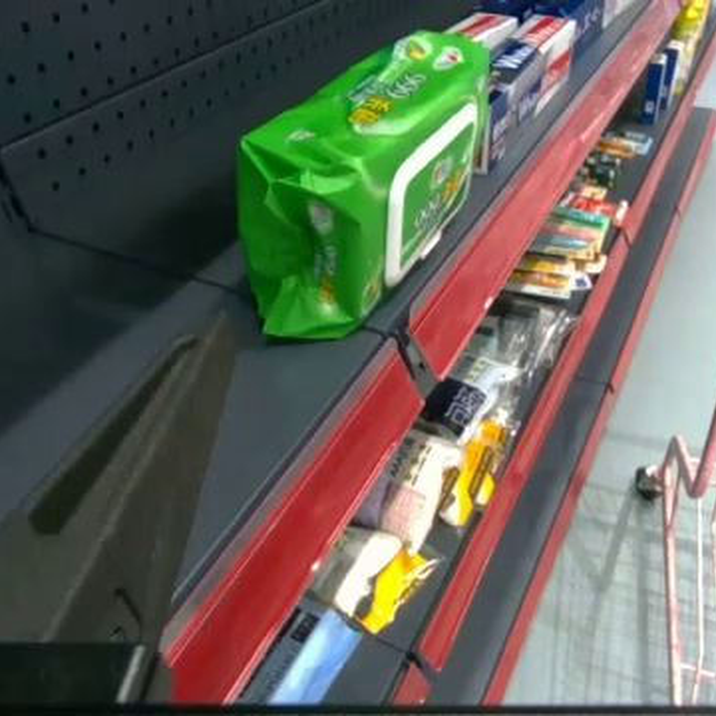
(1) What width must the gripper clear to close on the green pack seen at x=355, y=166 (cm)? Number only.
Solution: 10.1
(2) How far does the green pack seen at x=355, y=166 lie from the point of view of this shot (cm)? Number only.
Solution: 29.6
